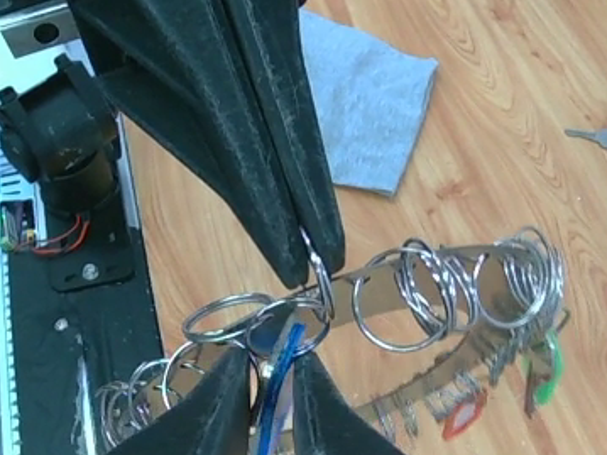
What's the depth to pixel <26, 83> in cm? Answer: 47.0 centimetres
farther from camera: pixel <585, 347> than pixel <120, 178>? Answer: no
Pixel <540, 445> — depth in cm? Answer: 48.7 centimetres
